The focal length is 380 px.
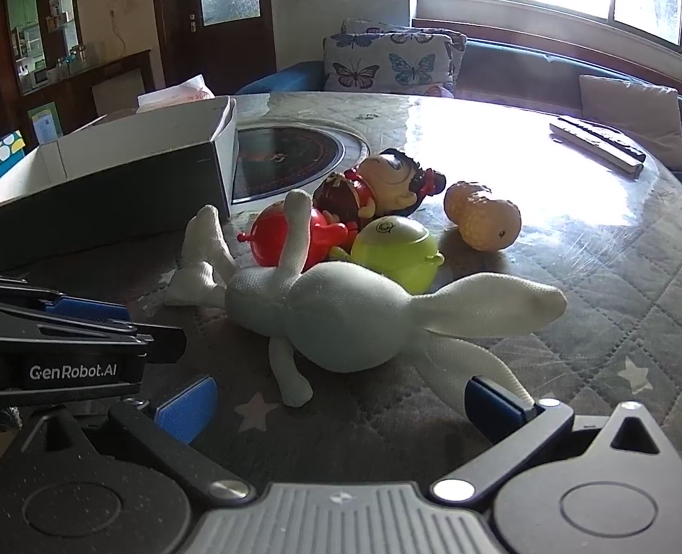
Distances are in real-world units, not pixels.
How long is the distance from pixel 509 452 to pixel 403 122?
0.50 m

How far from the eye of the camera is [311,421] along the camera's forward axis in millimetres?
166

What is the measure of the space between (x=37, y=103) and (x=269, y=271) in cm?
276.3

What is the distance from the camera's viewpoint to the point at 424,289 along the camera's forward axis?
206 mm

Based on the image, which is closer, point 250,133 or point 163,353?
point 163,353

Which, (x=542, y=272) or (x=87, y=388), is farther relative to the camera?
(x=542, y=272)

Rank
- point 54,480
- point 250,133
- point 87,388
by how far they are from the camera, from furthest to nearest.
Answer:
point 250,133 → point 87,388 → point 54,480

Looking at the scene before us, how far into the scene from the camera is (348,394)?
177 mm

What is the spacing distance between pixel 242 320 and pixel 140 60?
2728 millimetres

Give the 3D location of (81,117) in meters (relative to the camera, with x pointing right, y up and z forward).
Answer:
(-1.965, 1.226, 2.236)

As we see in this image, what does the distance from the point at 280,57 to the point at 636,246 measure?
2.17 m

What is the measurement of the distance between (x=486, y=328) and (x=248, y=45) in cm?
253.7

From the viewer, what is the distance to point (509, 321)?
0.526 ft

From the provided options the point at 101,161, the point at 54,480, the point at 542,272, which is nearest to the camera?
the point at 54,480

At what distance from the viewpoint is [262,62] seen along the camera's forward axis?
2.13m

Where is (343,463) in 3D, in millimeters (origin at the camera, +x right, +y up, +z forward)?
(1, -79, 149)

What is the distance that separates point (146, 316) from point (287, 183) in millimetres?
198

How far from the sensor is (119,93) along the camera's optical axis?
7.289 ft

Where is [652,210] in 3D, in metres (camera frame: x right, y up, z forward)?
(0.346, 0.076, 0.317)

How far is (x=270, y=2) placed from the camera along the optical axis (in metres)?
1.74

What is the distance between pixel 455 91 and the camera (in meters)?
1.67

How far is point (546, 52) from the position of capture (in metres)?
1.65
